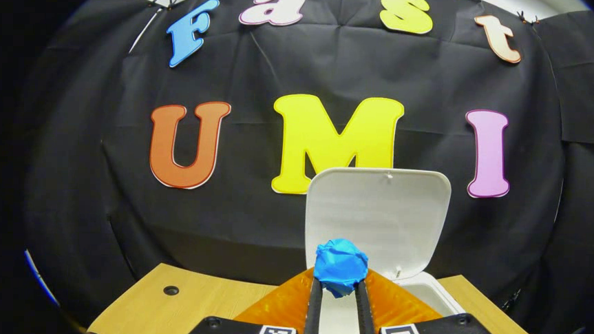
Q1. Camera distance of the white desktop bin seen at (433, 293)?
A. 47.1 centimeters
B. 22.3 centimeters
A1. B

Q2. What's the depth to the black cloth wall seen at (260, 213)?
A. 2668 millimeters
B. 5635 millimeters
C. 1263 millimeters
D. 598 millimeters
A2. D

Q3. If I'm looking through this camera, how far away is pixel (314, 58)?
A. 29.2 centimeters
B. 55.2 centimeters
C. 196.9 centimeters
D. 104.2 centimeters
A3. B

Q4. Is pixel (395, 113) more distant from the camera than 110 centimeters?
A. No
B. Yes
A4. A

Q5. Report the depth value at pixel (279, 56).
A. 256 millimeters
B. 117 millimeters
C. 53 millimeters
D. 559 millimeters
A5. D

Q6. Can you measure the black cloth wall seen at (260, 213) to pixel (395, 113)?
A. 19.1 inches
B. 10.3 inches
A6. A

